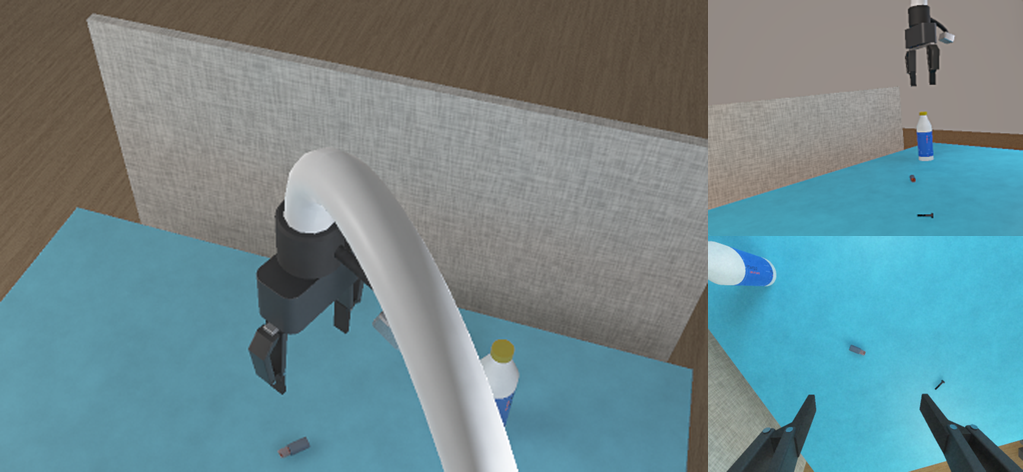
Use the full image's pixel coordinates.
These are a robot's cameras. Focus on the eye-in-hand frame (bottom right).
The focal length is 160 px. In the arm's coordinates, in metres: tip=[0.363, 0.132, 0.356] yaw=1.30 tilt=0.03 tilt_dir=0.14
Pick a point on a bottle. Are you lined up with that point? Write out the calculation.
Bottle: pixel (738, 267)
Where the gripper would land: (861, 330)
Error right in the image ~ -0.195 m
Error up in the image ~ 0.131 m
Image right, in the arm's axes = (cos(yaw), sin(yaw)) = (cos(1.30), sin(1.30)) = (0.267, 0.964)
Image up, in the arm's axes = (-sin(yaw), cos(yaw)) = (-0.964, 0.267)
Move = error right * image right + error up * image up = -0.195 * (0.267, 0.964) + 0.131 * (-0.964, 0.267) = (-0.178, -0.153) m
New position = tip + move = (0.363, 0.132) + (-0.178, -0.153) = (0.185, -0.021) m
Length of the move = sqrt((-0.178)**2 + (-0.153)**2) = 0.235 m
Lined up (within 0.02 m)? 0.235 >= 0.02, so no
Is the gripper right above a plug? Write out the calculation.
Plug: pixel (857, 350)
Where the gripper would land: (861, 330)
Error right in the image ~ -0.010 m
Error up in the image ~ -0.049 m
Image right, in the arm's axes = (cos(yaw), sin(yaw)) = (cos(1.30), sin(1.30)) = (0.267, 0.964)
Image up, in the arm's axes = (-sin(yaw), cos(yaw)) = (-0.964, 0.267)
Move = error right * image right + error up * image up = -0.010 * (0.267, 0.964) + (-0.049) * (-0.964, 0.267) = (0.045, -0.023) m
New position = tip + move = (0.363, 0.132) + (0.045, -0.023) = (0.408, 0.109) m
Length of the move = sqrt(0.045**2 + (-0.023)**2) = 0.051 m
Lined up (within 0.02 m)? 0.051 >= 0.02, so no
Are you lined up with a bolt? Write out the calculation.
Bolt: pixel (939, 384)
Where the gripper would land: (861, 330)
Error right in the image ~ 0.242 m
Error up in the image ~ -0.166 m
Image right, in the arm's axes = (cos(yaw), sin(yaw)) = (cos(1.30), sin(1.30)) = (0.267, 0.964)
Image up, in the arm's axes = (-sin(yaw), cos(yaw)) = (-0.964, 0.267)
Move = error right * image right + error up * image up = 0.242 * (0.267, 0.964) + (-0.166) * (-0.964, 0.267) = (0.225, 0.189) m
New position = tip + move = (0.363, 0.132) + (0.225, 0.189) = (0.588, 0.321) m
Length of the move = sqrt(0.225**2 + 0.189**2) = 0.294 m
Lined up (within 0.02 m)? 0.294 >= 0.02, so no
